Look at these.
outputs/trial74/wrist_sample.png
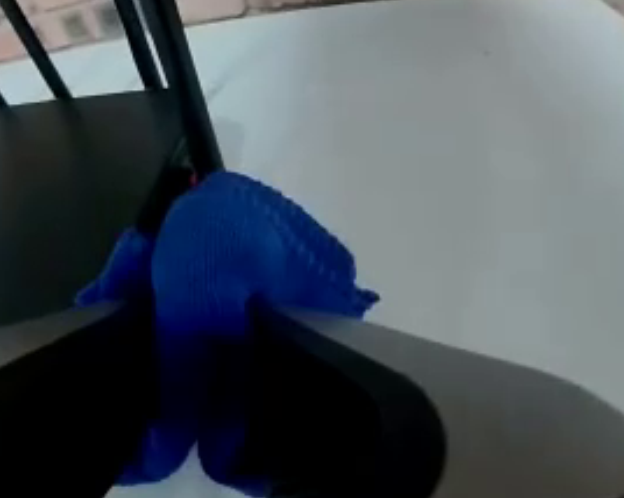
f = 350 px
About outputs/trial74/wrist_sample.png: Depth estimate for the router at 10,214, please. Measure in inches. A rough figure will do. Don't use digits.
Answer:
Five inches
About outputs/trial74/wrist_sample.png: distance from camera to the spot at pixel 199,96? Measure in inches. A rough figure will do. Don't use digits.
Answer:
Five inches
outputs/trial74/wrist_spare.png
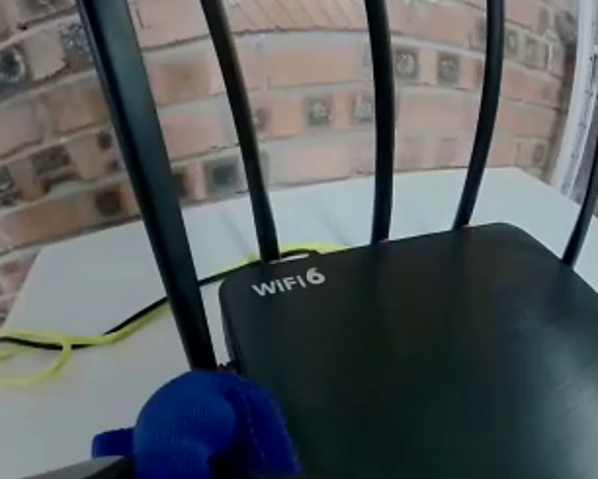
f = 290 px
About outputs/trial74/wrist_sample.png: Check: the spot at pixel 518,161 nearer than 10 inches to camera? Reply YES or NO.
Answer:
YES
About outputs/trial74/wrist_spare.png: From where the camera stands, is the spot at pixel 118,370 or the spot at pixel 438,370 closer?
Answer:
The spot at pixel 438,370
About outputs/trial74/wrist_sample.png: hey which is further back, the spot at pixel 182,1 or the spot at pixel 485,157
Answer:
The spot at pixel 182,1
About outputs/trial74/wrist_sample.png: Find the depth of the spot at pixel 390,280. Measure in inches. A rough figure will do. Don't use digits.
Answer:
Six inches
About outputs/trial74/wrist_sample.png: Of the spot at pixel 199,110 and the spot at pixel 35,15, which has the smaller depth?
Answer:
The spot at pixel 199,110
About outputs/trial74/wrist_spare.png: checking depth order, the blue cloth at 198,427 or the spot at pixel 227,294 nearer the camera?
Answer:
The blue cloth at 198,427
